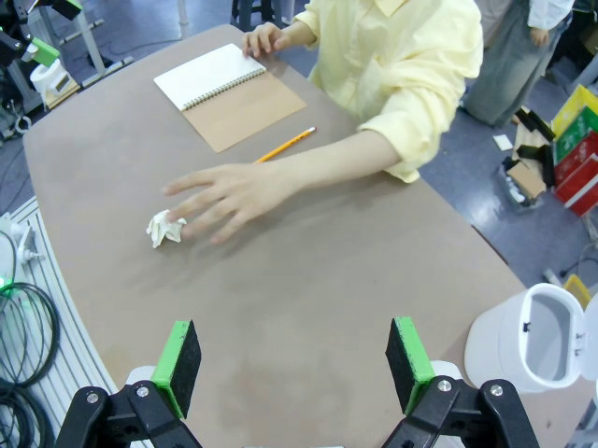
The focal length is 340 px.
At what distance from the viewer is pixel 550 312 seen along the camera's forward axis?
38.6cm

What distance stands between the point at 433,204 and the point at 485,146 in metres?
1.713

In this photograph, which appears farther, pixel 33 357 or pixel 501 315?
pixel 33 357

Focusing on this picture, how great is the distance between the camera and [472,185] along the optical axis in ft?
5.670

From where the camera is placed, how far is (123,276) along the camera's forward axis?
0.459m

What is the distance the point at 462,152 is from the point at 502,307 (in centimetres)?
170.5

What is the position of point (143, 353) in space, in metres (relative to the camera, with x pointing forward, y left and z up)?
(0.413, 0.214, -0.166)

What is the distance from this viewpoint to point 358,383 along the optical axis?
16.46 inches

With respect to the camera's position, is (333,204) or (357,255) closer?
(357,255)

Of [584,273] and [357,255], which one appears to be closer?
[357,255]

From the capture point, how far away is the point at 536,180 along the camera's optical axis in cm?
161.8

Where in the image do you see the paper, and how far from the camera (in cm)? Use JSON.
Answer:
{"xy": [163, 228], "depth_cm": 47.0}

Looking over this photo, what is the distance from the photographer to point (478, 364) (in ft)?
1.284

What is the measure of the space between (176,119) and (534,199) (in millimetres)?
1902

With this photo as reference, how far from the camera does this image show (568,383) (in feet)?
0.952

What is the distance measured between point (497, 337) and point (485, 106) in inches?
79.84

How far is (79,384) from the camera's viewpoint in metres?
0.498

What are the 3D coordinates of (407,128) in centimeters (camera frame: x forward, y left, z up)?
(47.8, -16.4, 15.7)
